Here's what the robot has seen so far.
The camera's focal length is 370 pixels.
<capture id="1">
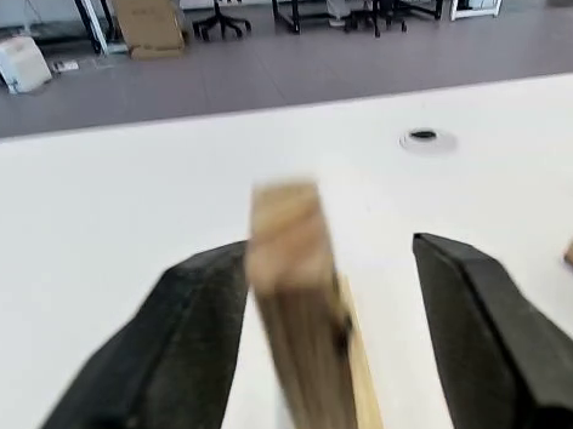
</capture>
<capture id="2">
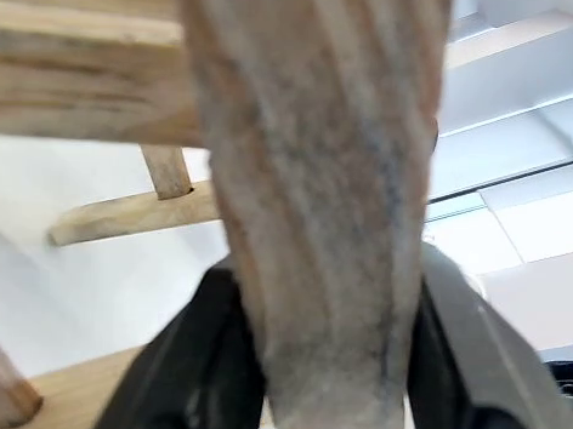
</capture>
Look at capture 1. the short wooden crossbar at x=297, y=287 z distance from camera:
6 centimetres
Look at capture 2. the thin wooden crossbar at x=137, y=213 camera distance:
18 centimetres
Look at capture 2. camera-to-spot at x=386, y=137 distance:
5 centimetres
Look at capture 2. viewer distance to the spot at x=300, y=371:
7 centimetres
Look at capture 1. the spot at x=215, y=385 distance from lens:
7 centimetres
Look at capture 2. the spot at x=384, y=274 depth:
6 centimetres
